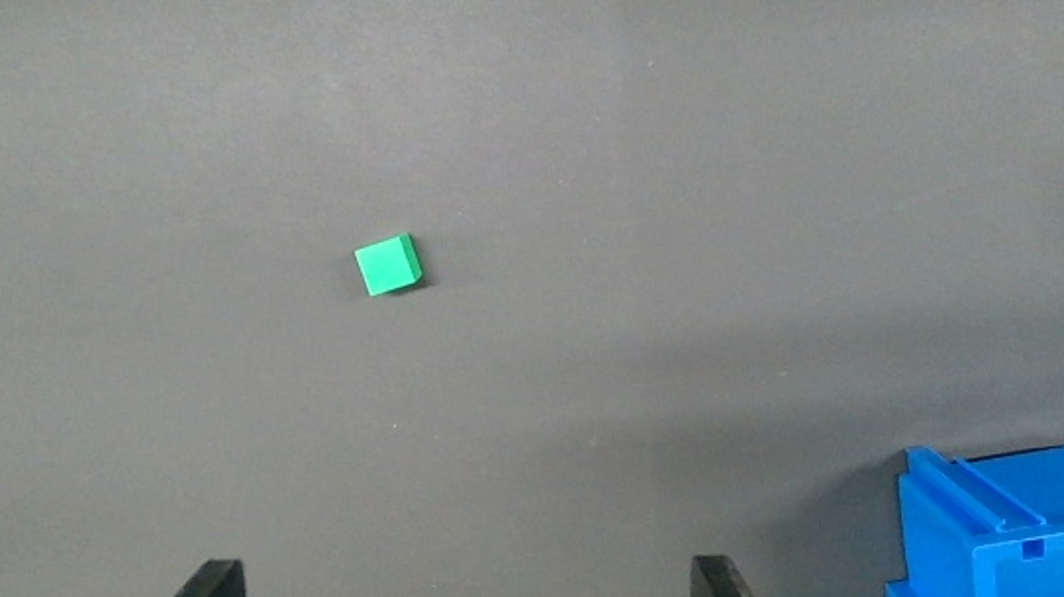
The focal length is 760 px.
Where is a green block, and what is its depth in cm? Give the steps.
Location: (388, 265)
Edges: (363, 274), (417, 255)
Span in the image = √((417 − 363)² + (274 − 255)²) = 57 px
Actual span ≈ 4.3 cm
Depth = focal length × actual span / span in the image = 760 × 4.3 / 57 = 57.3 cm
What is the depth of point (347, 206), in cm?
58.2
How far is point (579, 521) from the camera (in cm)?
61.9
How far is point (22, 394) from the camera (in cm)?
62.0
